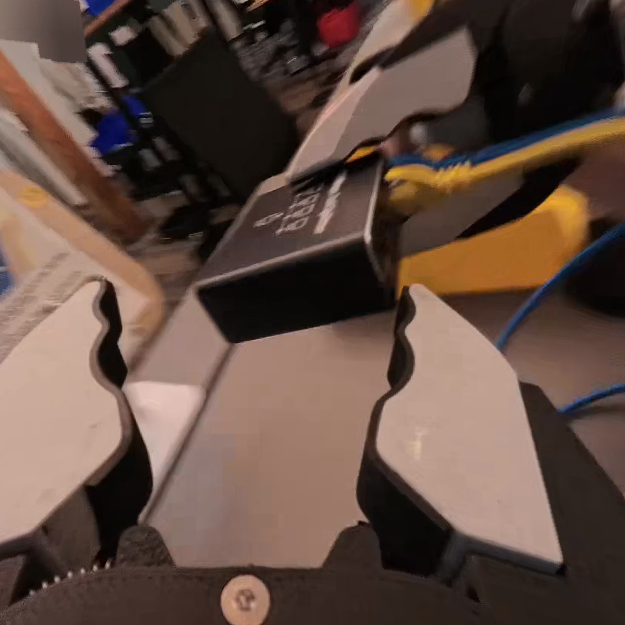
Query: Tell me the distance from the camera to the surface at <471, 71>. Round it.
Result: The distance between the lens and the surface at <471, 71> is 0.18 m.
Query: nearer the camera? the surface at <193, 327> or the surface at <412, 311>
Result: Of the surface at <193, 327> and the surface at <412, 311>, the shallower in depth is the surface at <412, 311>.
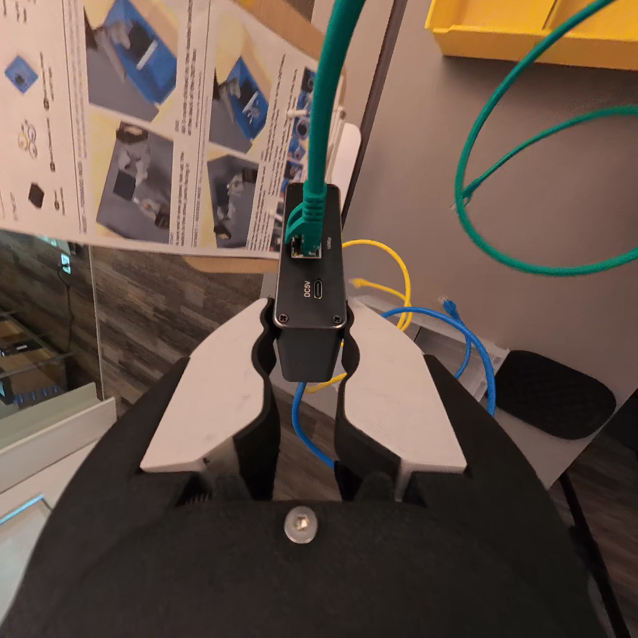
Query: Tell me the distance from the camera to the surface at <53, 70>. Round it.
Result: The distance between the lens and the surface at <53, 70> is 0.27 m.
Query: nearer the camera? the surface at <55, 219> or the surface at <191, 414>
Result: Of the surface at <55, 219> and the surface at <191, 414>, the shallower in depth is the surface at <191, 414>.
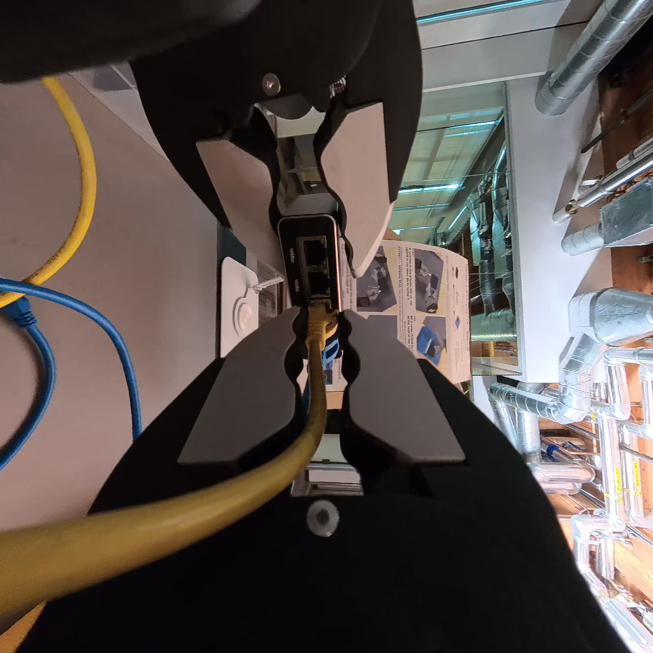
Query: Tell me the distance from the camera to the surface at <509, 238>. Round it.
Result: The distance between the lens and the surface at <509, 238> is 3.28 m.
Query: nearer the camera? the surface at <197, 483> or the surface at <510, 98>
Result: Of the surface at <197, 483> and the surface at <510, 98>, the shallower in depth is the surface at <197, 483>.
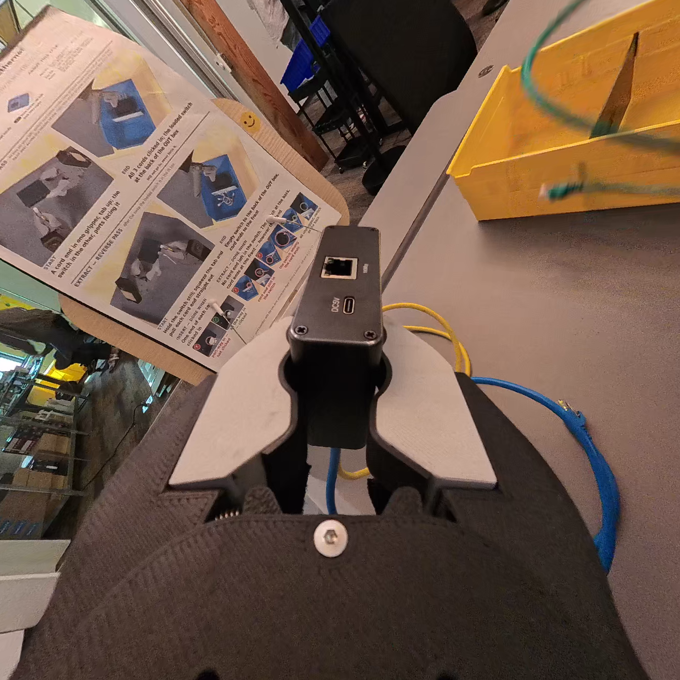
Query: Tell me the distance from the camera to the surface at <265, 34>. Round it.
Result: The distance between the lens and the surface at <265, 34> is 3.41 m.
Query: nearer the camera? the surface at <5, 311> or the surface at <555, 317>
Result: Of the surface at <5, 311> and the surface at <555, 317>, the shallower in depth is the surface at <555, 317>.
